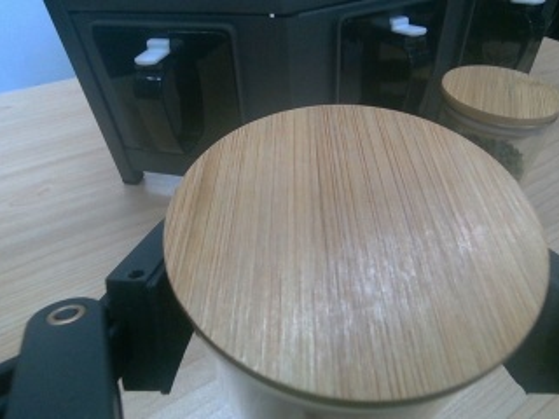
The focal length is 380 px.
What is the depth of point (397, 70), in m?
0.22
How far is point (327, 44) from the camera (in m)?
0.20
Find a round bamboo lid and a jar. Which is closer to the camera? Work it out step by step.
Round bamboo lid: pixel (357, 250), depth: about 5.9 cm
Jar: pixel (503, 107), depth: about 20.6 cm
Compare the depths: 5.9 < 20.6
Closer to the camera: round bamboo lid
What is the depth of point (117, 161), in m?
0.28
